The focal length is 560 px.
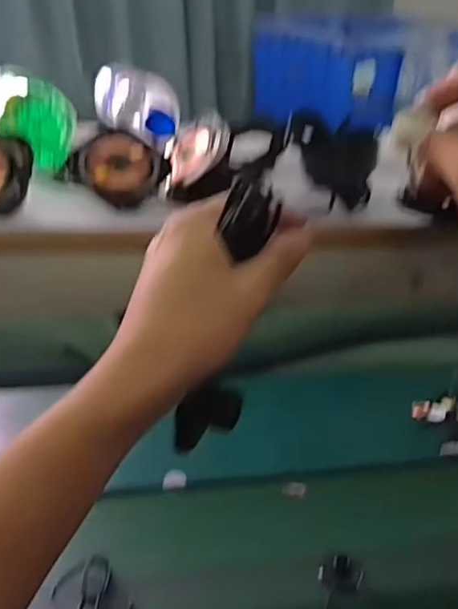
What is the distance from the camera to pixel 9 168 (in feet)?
1.199

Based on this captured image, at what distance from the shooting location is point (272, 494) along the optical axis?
962 millimetres

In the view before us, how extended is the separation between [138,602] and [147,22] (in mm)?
2438

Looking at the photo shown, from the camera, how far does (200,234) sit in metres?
0.273

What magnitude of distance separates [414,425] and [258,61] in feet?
4.886

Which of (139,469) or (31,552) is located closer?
(31,552)

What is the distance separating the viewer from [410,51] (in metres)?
1.881

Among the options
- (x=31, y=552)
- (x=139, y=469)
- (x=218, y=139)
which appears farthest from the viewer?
(x=139, y=469)

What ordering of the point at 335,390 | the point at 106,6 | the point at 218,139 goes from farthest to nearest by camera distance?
the point at 106,6 > the point at 335,390 > the point at 218,139

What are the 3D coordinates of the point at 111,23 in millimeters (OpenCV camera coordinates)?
(-488, -1155, 2505)

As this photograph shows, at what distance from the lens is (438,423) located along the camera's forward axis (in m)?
1.138

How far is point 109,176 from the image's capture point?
0.392 meters

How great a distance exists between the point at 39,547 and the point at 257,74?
210.3 centimetres

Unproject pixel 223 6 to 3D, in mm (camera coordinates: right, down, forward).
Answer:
(-20, -1253, 2556)

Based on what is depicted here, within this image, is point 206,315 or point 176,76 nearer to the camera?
point 206,315

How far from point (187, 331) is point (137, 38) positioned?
2.589 meters

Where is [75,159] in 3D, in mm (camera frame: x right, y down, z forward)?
(-101, -94, 387)

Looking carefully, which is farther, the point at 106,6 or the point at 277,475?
the point at 106,6

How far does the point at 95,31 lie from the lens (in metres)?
2.495

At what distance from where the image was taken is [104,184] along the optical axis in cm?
39.1

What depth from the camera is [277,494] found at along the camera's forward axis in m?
0.961

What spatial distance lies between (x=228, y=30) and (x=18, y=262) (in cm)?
180.4

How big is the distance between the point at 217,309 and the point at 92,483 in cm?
9.9
